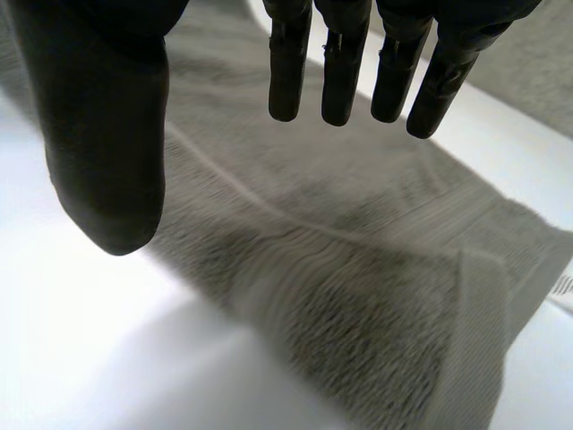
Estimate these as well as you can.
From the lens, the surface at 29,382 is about 0.198 metres away.
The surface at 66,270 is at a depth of 0.241 metres.
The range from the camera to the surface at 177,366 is 0.213 metres.
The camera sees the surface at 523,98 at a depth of 0.607 metres.
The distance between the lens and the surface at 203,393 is 0.205 metres.
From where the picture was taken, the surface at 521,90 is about 0.606 metres away.
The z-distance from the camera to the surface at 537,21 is 0.562 metres.
